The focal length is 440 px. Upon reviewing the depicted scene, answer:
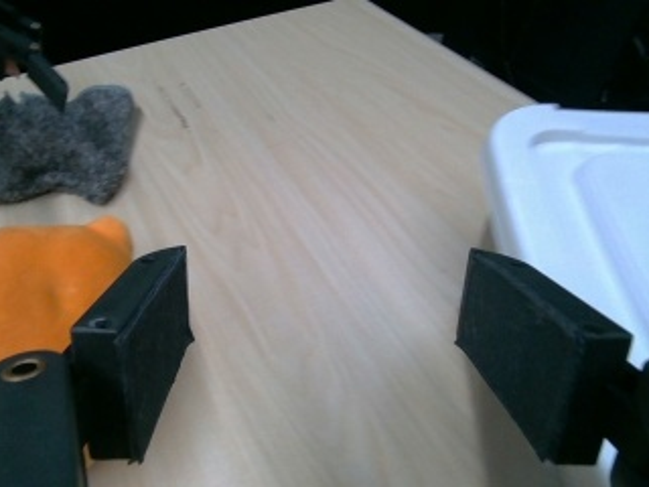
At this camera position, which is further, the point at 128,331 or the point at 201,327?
the point at 201,327

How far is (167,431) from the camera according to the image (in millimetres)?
240

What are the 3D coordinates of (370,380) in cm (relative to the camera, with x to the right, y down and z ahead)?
(2.7, 8.2, 26.9)

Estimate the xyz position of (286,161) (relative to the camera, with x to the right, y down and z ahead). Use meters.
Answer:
(-0.035, -0.075, 0.401)

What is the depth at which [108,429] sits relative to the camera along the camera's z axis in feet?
0.220

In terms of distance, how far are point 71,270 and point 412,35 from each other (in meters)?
0.529

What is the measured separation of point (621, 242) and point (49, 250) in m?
0.247

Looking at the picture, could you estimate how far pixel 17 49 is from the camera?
0.983ft

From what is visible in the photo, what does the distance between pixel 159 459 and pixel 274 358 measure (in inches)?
3.38

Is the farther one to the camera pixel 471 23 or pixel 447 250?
pixel 471 23

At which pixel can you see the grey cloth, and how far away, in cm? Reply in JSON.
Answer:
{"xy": [43, 147], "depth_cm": 34.2}

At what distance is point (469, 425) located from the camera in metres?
0.255

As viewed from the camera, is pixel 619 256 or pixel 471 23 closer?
pixel 619 256

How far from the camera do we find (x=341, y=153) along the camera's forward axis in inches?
16.22

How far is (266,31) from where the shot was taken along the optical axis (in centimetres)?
57.4

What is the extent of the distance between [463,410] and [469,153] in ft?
0.807

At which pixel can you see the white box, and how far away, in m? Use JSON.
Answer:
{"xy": [601, 214], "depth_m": 0.189}

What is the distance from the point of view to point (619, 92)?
159.7 centimetres

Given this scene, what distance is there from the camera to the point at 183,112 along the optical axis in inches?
17.48
